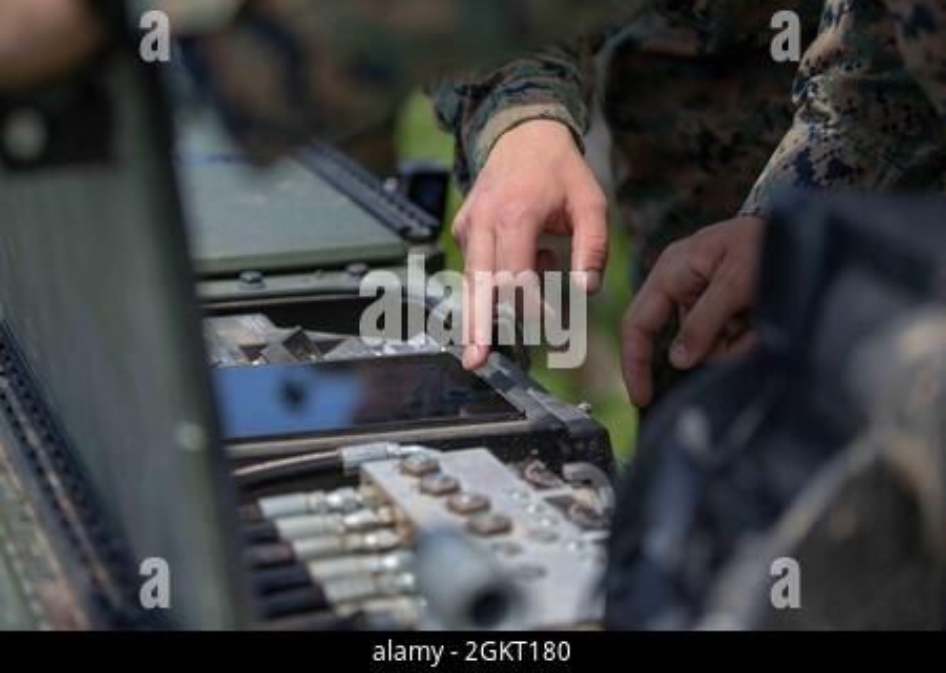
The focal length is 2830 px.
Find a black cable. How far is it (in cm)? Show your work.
Pixel: (286, 470)
Endpoints: (234, 478), (341, 459)
Size in the image = sqrt((341 - 234)^2 + (478 - 459)^2) = 109 px
Physical size ≈ 8.0 cm
Depth = focal length * physical size / size in the image = 2830 * 8.0 / 109 = 207.7 cm
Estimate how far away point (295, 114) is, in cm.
168.6
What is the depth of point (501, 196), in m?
2.44
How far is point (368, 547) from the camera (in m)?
1.92
